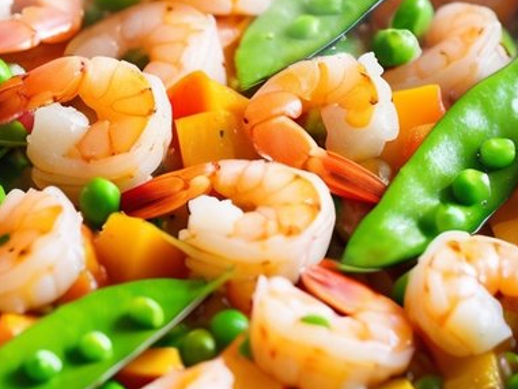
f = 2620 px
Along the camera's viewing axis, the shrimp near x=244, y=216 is 27 inches out.
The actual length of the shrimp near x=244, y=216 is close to 2 inches.
